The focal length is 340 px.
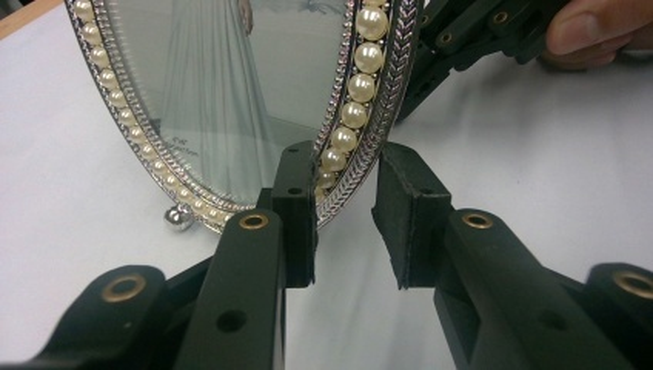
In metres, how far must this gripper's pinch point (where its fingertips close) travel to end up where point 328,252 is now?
0.055

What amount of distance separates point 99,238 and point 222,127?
3.65 inches

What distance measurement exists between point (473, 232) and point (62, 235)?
0.620 feet

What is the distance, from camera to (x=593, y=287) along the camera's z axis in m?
0.060

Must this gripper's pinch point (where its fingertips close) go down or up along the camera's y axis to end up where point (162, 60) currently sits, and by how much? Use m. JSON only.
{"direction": "up", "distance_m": 0.043}

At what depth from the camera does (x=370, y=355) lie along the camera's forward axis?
123mm

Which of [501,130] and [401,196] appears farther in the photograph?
[501,130]

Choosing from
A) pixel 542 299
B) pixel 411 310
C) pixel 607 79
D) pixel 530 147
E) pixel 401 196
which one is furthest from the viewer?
pixel 607 79

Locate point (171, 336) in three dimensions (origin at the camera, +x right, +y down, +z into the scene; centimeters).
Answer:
(-2.8, 2.7, 5.9)

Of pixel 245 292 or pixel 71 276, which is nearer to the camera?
pixel 245 292

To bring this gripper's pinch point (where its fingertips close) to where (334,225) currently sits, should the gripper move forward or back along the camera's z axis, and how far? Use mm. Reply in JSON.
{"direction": "forward", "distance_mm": 50}

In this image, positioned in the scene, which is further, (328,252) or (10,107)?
(10,107)

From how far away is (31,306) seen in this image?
5.64 inches

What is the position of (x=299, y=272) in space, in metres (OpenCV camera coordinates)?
(-0.007, 0.022, 0.085)

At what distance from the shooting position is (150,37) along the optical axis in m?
0.124

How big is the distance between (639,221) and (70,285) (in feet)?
0.825

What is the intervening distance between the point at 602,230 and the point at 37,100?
0.355m

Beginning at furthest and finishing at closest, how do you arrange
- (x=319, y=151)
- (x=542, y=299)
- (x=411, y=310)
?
(x=411, y=310) > (x=319, y=151) > (x=542, y=299)

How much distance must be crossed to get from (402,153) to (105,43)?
120 mm

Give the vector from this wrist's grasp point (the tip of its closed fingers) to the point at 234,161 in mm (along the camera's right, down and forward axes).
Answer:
(-41, -5, 25)

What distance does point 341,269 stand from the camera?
0.144m

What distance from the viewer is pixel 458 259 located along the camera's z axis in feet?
0.228

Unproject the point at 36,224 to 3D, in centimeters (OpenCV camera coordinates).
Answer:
(-14.9, 2.0, 17.0)

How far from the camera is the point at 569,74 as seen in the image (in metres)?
0.207

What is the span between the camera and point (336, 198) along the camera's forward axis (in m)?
0.106

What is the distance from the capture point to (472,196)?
6.29 inches

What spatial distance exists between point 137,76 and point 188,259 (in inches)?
3.19
